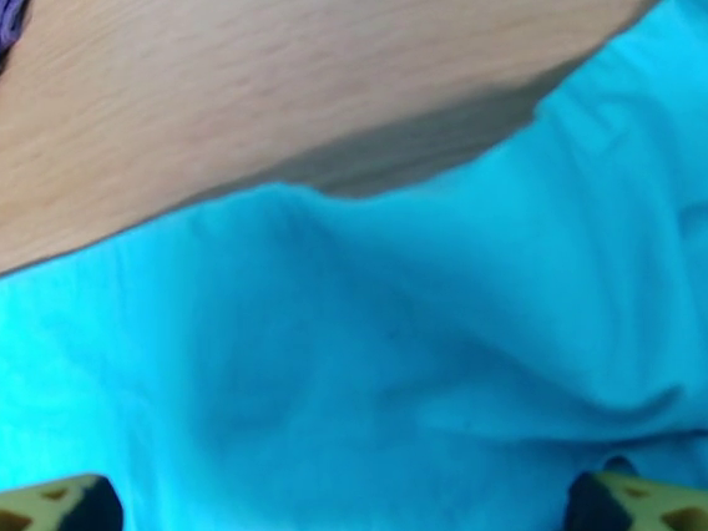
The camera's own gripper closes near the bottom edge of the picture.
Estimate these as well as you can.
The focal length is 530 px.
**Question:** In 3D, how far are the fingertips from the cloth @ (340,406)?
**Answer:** 3.1cm.

